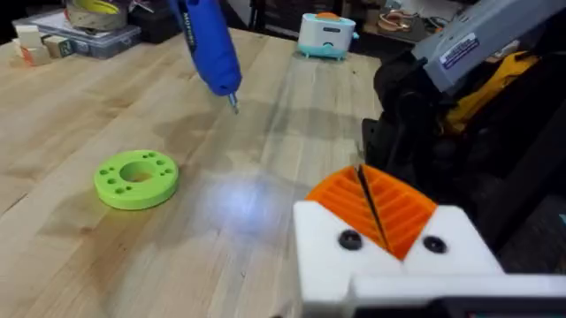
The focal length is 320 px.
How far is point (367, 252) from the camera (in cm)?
11.0
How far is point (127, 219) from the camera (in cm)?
33.7
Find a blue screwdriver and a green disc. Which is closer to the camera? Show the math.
Blue screwdriver: pixel (197, 13), depth ≈ 28.9 cm
Green disc: pixel (136, 177), depth ≈ 38.3 cm
Comparison: 28.9 < 38.3
Closer to the camera: blue screwdriver
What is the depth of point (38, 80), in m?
0.530
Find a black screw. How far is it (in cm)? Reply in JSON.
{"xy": [350, 238], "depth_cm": 11.5}
